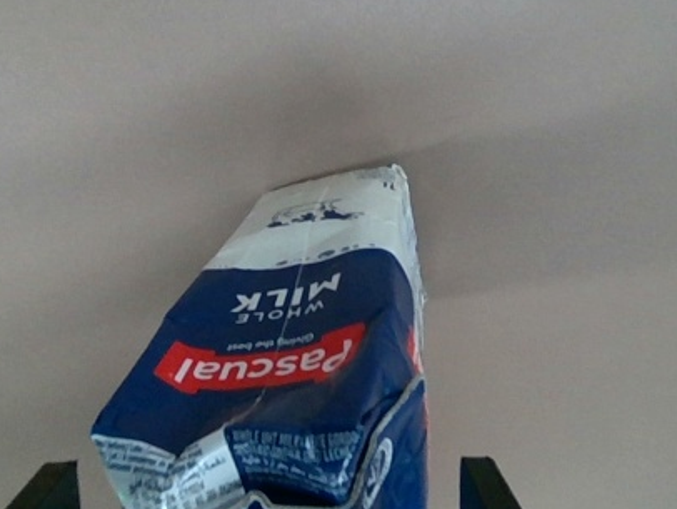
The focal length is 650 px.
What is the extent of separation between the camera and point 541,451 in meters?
0.380

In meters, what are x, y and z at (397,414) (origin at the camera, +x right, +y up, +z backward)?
(0.015, -0.040, -0.163)

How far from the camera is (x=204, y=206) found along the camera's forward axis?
33.2cm

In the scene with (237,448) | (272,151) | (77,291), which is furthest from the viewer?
(77,291)

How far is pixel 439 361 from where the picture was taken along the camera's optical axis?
0.360 meters

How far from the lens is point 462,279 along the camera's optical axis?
34.1 cm

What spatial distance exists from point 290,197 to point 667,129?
0.181 meters

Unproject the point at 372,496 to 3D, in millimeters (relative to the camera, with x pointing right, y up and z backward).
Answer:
(8, -58, -156)

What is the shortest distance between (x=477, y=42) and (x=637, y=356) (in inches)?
7.44

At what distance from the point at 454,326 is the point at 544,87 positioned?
0.131m

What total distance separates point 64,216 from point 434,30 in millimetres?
212

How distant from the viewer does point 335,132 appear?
31.5 cm

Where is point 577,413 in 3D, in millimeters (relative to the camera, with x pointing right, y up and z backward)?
(134, -89, -369)

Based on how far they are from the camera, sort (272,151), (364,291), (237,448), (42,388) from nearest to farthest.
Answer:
(237,448)
(364,291)
(272,151)
(42,388)

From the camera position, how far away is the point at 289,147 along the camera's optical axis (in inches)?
12.56

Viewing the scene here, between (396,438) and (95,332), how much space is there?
251 mm

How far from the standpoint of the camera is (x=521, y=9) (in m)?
0.290

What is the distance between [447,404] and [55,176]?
248mm

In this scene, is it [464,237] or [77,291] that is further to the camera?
[77,291]

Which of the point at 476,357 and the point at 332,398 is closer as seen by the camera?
the point at 332,398

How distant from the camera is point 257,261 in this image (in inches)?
9.03

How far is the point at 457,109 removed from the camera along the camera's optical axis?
1.011ft

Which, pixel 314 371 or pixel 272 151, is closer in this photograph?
pixel 314 371
